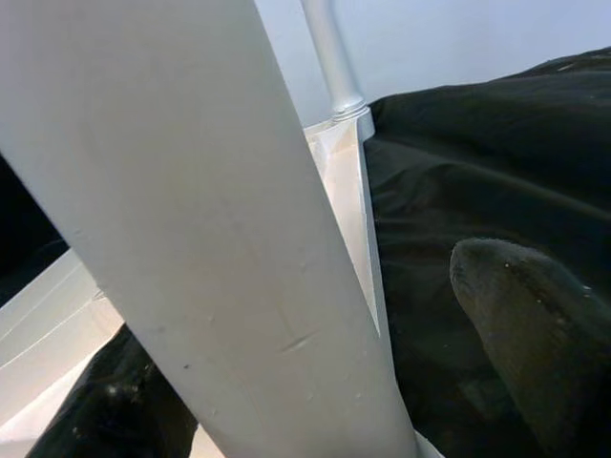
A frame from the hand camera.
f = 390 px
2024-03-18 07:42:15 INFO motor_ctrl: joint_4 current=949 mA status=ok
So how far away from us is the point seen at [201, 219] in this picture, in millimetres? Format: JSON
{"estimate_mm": 57}
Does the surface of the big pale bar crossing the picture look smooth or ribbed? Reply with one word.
Smooth
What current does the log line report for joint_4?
The log line reports a current of 949 mA for joint_4.
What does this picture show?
A close-up of a thick pale grey bar slanting across the view, with dark material and white frame-like parts behind it.
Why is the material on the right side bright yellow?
It isn't yellow; it's black.
